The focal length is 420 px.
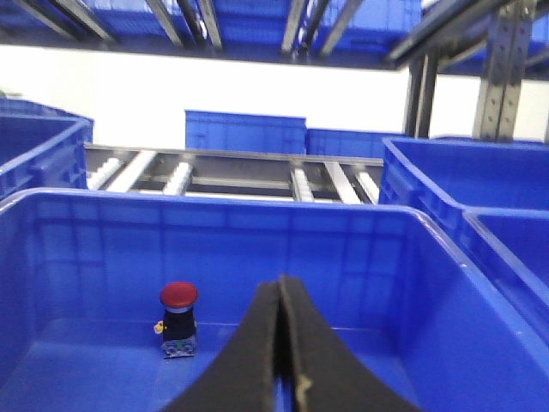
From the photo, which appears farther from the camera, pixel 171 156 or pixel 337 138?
pixel 337 138

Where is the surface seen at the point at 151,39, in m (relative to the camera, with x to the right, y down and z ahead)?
(-0.514, -0.670, 1.815)

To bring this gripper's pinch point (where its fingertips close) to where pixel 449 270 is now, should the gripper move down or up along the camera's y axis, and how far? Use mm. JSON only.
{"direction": "down", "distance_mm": 33}

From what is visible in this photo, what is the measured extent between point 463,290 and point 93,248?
368mm

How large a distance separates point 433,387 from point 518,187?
0.560 metres

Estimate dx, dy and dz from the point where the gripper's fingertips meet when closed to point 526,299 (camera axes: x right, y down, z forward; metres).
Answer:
(0.201, 0.051, 0.225)

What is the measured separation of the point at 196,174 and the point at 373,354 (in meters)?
0.778

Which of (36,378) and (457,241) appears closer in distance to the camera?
(36,378)

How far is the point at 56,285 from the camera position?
0.475 meters

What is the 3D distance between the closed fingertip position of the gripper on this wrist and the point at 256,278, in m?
0.371

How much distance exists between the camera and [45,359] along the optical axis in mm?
437

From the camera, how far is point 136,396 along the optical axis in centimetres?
41.1

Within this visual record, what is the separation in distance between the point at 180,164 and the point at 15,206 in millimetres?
713

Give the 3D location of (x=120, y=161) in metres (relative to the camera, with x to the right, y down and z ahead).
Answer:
(-0.387, -0.088, 1.084)

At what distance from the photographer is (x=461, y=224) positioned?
0.459m

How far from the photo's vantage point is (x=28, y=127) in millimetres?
727

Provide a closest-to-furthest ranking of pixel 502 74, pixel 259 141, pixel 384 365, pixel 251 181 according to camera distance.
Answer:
pixel 384 365, pixel 251 181, pixel 502 74, pixel 259 141

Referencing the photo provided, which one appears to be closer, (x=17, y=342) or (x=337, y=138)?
(x=17, y=342)

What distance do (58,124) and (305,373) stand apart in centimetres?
77.9

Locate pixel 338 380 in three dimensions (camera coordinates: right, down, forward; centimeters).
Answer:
(1.1, 3.0, 6.9)

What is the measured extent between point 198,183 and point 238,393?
3.561ft

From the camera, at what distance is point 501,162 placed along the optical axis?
2.607 ft

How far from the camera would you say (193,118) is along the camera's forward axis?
1.477 metres

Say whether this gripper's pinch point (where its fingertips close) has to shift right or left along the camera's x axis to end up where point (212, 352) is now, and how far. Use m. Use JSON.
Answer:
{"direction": "left", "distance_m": 0.068}

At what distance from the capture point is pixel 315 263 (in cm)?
47.7

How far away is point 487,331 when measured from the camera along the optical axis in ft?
1.022

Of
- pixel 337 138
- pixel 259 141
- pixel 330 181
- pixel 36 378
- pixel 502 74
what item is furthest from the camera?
pixel 337 138
